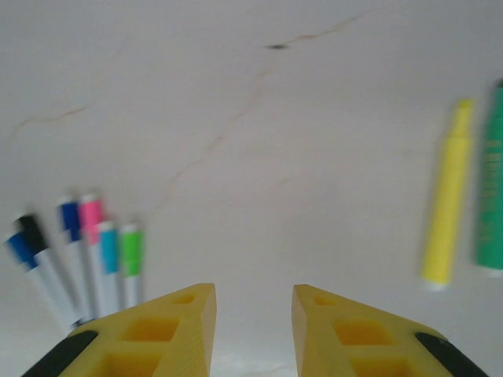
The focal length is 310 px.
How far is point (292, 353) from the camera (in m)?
0.226
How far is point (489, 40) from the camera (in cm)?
19.8
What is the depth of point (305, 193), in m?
0.224
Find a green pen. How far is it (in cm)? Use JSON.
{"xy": [491, 188], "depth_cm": 18.7}
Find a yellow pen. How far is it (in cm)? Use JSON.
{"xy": [448, 216], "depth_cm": 19.2}
